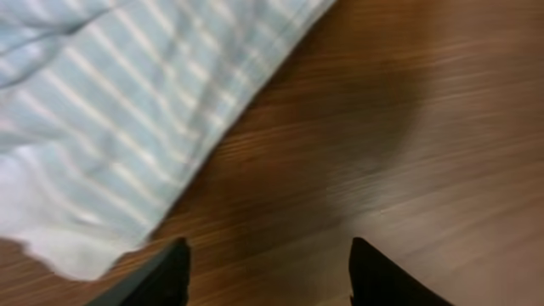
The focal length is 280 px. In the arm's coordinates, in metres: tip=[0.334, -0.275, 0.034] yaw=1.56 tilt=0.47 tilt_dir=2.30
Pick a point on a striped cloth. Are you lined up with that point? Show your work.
Striped cloth: pixel (133, 75)
Spot straight below the gripper: (239, 209)
Error right in the image ≈ -0.042 m
Error up in the image ≈ 0.060 m
Image right, in the arm's axes = (cos(yaw), sin(yaw)) = (cos(1.56), sin(1.56)) = (0.011, 1.000)
Image up, in the arm's axes = (-sin(yaw), cos(yaw)) = (-1.000, 0.011)
Move = error right × image right + error up × image up = -0.042 × (0.011, 1.000) + 0.060 × (-1.000, 0.011) = (-0.060, -0.041) m
Goal = tip + move = (0.334, -0.275) + (-0.060, -0.041) = (0.274, -0.316) m
Length of the move = √((-0.060)² + (-0.041)²) = 0.073 m
Lined up (within 0.02 m)? 0.073 ≥ 0.02, so no
